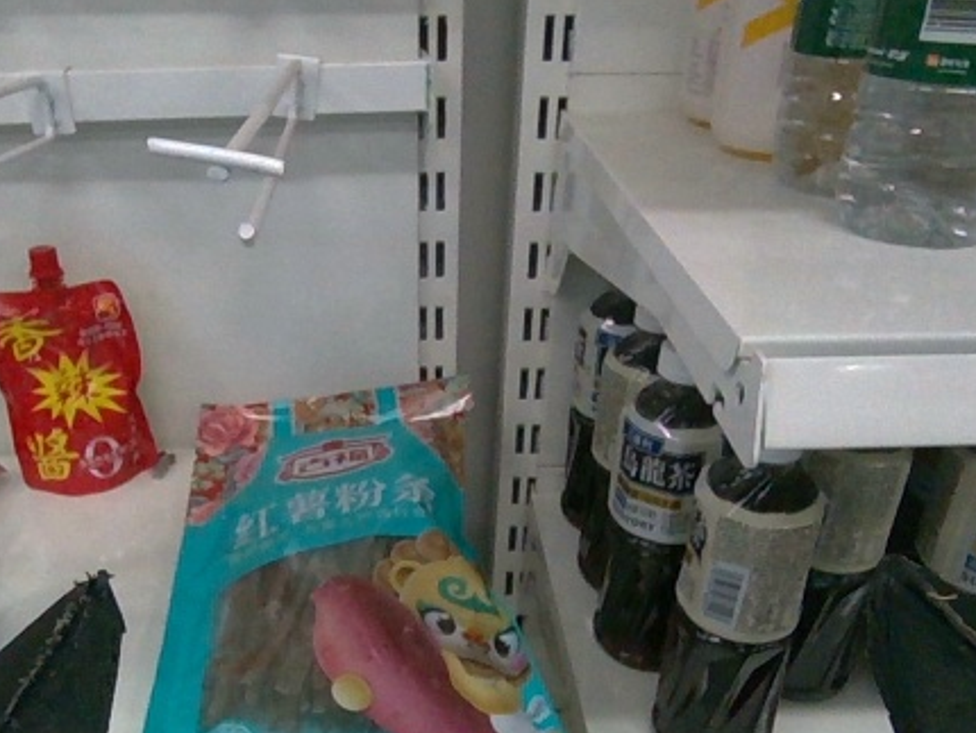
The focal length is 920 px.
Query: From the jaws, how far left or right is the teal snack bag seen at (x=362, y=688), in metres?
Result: 0.027 m to the left
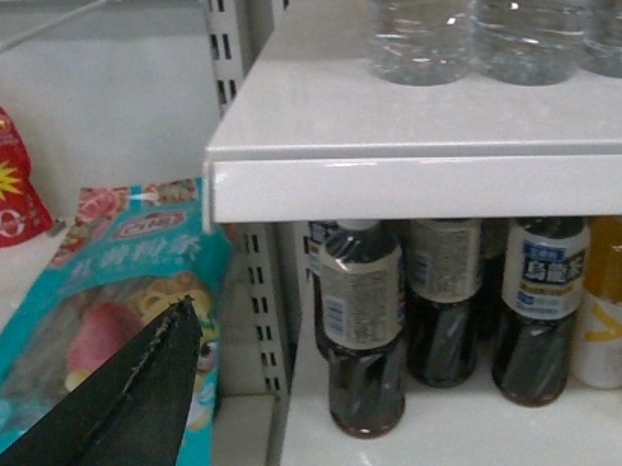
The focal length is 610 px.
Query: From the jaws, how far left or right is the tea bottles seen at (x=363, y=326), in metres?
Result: 0.025 m to the left
